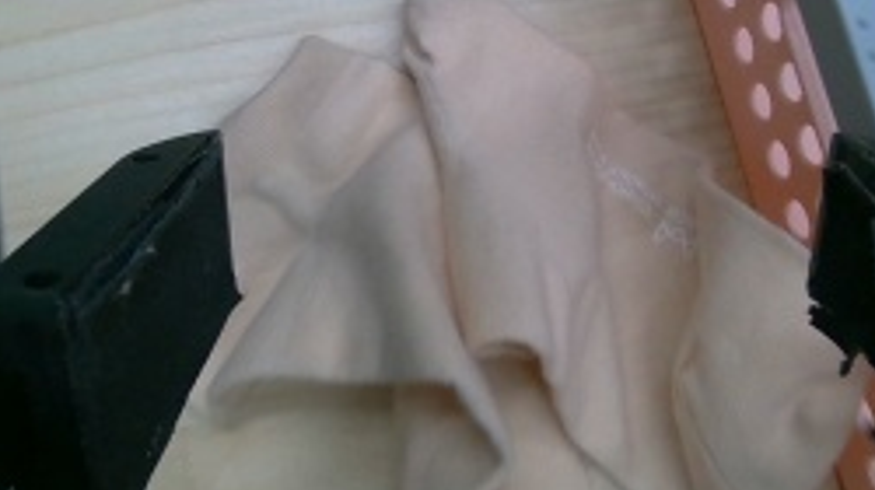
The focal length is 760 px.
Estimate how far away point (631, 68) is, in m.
0.212
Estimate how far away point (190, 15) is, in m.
0.206
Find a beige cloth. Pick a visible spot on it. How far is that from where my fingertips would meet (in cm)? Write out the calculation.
Where the fingertips would meet: at (522, 187), depth: about 11.4 cm
Beige cloth: at (505, 267), depth: about 19.6 cm
Ahead = object depth - fingertip depth = 19.6 - 11.4 = 8.2 cm
Right of the fingertips: about 0.3 cm
Down from the fingertips: about 2.6 cm
Straight-line distance = sqrt(ahead^2 + right^2 + down^2) = sqrt(8.2^2 + 0.3^2 + 2.6^2) = 8.6 cm
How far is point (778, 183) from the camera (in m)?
0.187
